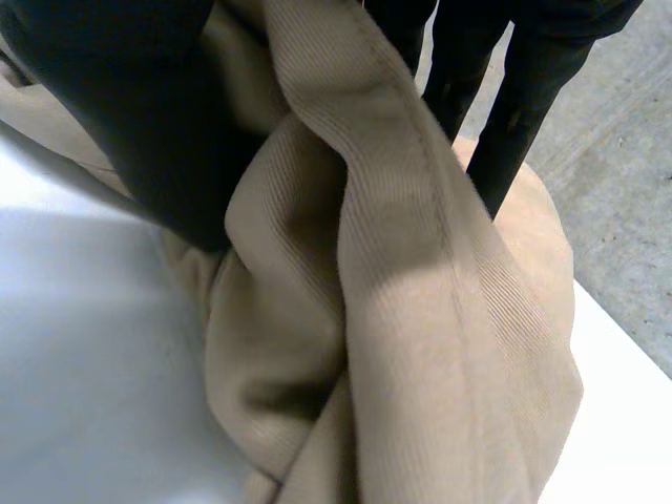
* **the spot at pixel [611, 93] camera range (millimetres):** 508
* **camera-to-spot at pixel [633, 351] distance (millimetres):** 428
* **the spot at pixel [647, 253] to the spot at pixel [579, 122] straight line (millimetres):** 184
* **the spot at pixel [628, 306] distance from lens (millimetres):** 487
